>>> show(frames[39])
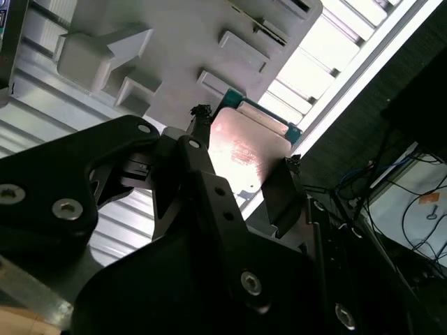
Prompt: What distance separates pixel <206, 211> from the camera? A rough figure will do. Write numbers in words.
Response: seventy-seven millimetres

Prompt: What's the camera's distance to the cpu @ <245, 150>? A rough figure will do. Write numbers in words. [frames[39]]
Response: one hundred forty-three millimetres

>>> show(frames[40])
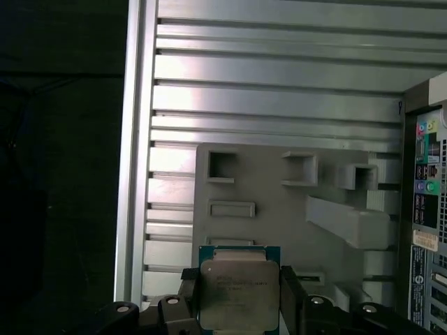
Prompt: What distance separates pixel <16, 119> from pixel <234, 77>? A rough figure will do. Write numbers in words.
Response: one thousand one hundred fifty-one millimetres

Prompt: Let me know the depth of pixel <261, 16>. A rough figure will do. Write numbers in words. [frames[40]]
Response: three hundred fifty-seven millimetres

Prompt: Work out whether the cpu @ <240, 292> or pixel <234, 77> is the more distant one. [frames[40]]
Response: pixel <234, 77>

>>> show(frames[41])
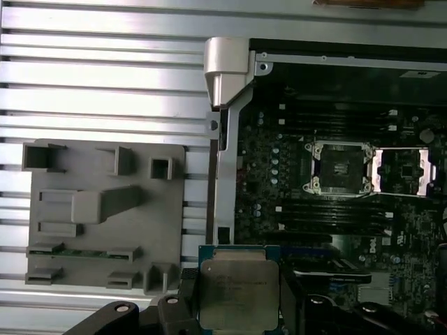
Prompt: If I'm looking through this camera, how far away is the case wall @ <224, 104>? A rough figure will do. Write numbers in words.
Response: two hundred thirty-three millimetres

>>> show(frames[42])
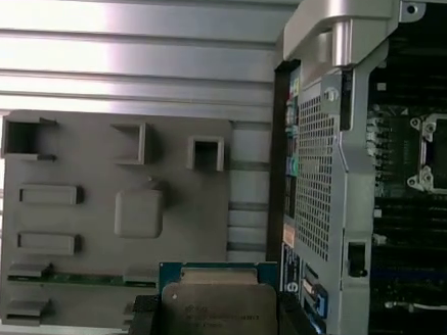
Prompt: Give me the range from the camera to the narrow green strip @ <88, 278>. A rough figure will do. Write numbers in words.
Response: three hundred eighty millimetres

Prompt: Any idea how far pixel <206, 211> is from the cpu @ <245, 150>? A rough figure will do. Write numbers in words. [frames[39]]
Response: seventy-one millimetres

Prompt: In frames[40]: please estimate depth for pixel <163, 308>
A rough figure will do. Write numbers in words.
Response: one hundred three millimetres

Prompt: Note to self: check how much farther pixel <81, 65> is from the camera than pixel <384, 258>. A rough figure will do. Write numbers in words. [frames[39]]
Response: seventy-six millimetres

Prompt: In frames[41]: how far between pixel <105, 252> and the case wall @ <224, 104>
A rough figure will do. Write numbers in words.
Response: two hundred eighty-three millimetres

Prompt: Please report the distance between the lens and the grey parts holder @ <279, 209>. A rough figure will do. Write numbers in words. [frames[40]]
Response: three hundred forty-eight millimetres

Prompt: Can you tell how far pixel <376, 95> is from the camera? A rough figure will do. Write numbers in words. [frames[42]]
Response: three hundred eighty-four millimetres

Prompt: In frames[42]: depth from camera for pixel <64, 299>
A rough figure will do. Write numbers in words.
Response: three hundred eighty-six millimetres

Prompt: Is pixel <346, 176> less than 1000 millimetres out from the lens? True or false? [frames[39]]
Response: false

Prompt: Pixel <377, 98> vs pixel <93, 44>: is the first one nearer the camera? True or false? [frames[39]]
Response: false

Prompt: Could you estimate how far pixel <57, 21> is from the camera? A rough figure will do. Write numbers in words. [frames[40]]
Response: one thousand one hundred ninety-nine millimetres

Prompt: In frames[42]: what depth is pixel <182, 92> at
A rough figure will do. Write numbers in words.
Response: three hundred ninety-six millimetres

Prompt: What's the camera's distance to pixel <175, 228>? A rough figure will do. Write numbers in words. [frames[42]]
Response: three hundred ninety-three millimetres

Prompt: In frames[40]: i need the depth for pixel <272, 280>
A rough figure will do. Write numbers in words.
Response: one hundred fifty millimetres

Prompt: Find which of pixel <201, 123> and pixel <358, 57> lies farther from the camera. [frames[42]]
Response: pixel <201, 123>

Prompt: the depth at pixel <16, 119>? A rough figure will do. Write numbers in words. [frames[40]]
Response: one thousand one hundred twenty-one millimetres

